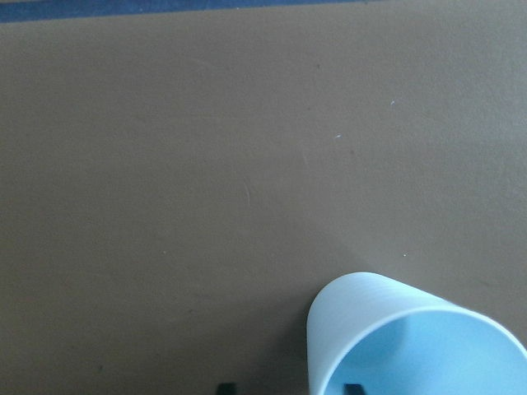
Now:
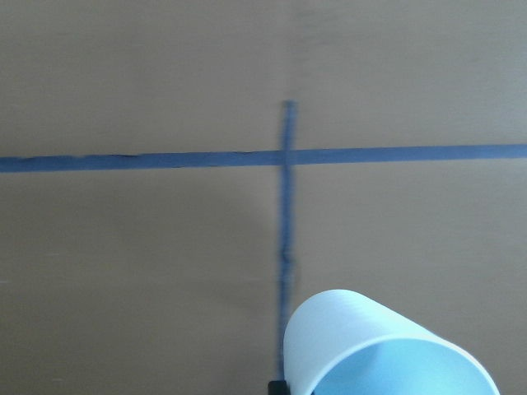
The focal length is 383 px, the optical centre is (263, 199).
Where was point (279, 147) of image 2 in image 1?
out of view
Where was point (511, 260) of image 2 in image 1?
out of view
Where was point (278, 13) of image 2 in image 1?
out of view
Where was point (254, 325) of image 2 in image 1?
out of view
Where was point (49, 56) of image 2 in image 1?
out of view
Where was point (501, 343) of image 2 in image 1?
out of view
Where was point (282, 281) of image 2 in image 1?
out of view
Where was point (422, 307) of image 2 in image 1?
out of view
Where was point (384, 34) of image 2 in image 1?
out of view
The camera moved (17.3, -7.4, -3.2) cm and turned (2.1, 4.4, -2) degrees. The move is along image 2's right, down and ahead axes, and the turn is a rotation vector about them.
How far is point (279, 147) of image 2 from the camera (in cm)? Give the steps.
Match in image 1: out of view, so can't triangulate
Depth by eye: about 28.2 cm
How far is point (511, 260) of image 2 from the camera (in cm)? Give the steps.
Match in image 1: out of view, so can't triangulate
Depth by eye: about 30.7 cm
